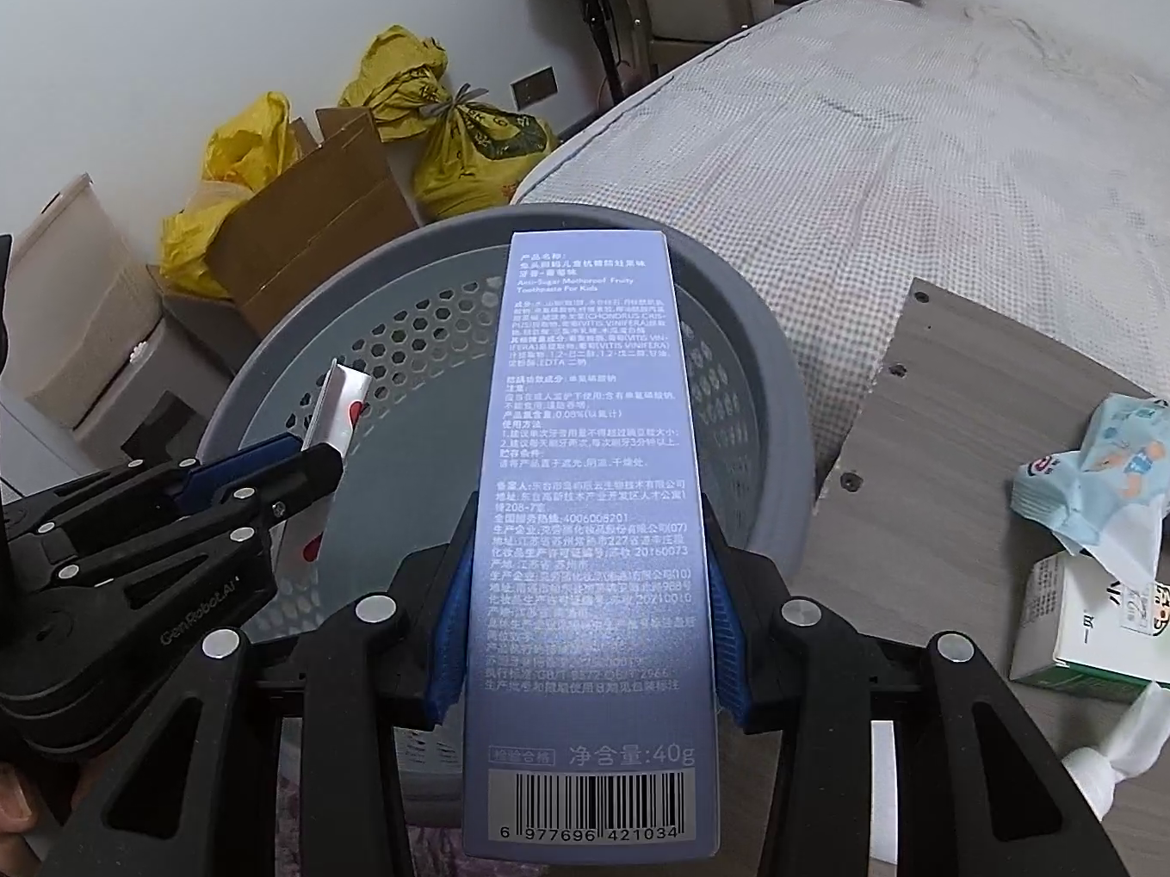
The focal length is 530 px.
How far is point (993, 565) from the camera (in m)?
0.134
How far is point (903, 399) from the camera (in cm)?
18.0
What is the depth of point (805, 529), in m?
0.135
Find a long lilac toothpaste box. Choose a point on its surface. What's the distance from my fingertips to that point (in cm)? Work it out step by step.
Where the fingertips would meet: pixel (591, 535), depth ≈ 12.9 cm
Long lilac toothpaste box: pixel (591, 756), depth ≈ 7.1 cm
Ahead = object depth - fingertip depth = 7.1 - 12.9 = -5.8 cm
Right of the fingertips ≈ 0.0 cm
Down from the fingertips ≈ 2.3 cm
Straight-line distance = √(ahead² + right² + down²) = √((-5.8)² + 0.0² + 2.3²) = 6.2 cm
